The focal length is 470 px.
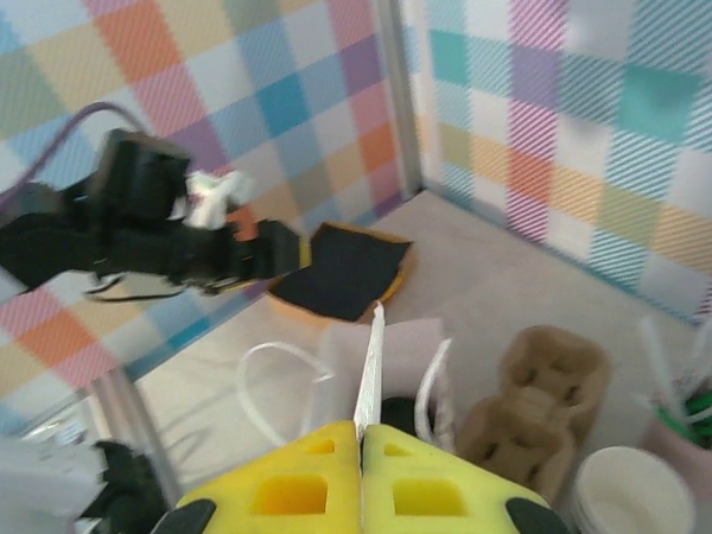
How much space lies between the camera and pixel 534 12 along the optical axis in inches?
25.00

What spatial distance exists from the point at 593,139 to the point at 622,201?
0.102 metres

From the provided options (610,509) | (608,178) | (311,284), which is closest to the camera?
(610,509)

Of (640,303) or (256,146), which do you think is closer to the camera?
(640,303)

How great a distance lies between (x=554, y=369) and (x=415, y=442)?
0.541m

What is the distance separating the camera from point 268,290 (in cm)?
85.3

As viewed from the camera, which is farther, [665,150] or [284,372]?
[284,372]

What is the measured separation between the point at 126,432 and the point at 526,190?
0.794m

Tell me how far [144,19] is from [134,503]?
0.626 meters

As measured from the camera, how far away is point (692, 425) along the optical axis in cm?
50.9

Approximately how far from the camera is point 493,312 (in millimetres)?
770

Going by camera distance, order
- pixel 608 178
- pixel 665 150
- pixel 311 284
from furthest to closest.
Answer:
pixel 311 284, pixel 608 178, pixel 665 150

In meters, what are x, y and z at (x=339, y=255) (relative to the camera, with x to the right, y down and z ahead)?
(-0.031, -0.021, 0.889)

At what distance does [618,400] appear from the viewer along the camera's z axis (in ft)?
2.040

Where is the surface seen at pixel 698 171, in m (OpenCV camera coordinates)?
(0.424, -0.118, 0.577)

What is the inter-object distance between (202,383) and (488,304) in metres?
0.504

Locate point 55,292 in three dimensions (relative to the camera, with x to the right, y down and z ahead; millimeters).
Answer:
(-475, 40, 726)

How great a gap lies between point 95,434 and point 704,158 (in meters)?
0.964

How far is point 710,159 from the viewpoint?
0.558 metres

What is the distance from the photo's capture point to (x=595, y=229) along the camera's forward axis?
75.5cm

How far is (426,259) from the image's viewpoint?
894 mm

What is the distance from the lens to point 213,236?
0.465 m

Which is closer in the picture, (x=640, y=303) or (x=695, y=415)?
(x=695, y=415)
